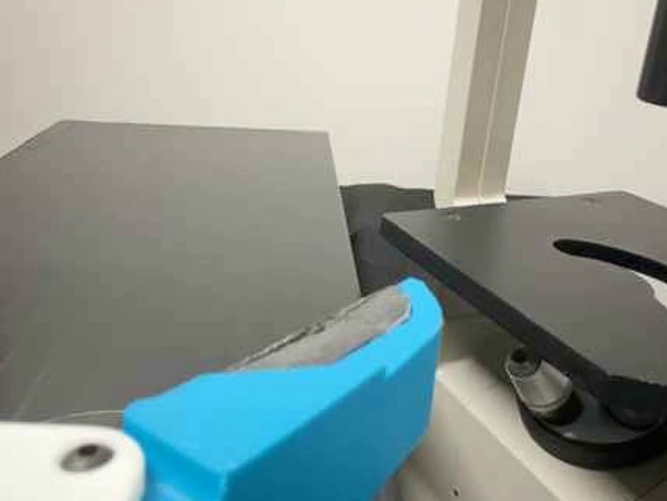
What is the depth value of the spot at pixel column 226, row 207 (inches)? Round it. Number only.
17

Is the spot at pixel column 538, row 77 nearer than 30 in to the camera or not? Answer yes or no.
no

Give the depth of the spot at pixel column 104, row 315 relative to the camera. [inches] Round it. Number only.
11

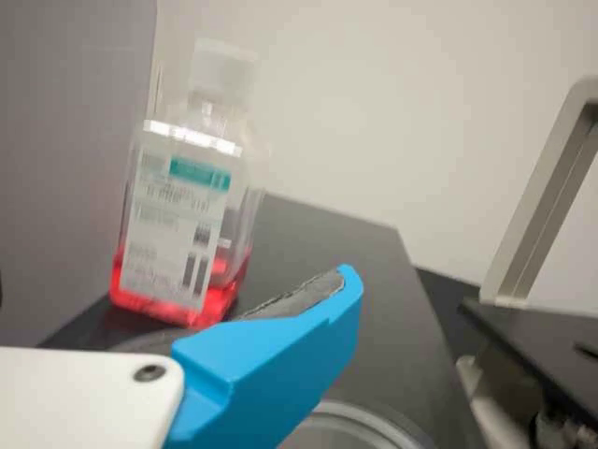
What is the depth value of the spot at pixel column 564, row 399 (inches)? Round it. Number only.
10

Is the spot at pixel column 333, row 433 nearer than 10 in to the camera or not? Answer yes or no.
yes

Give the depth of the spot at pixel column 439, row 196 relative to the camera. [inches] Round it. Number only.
39

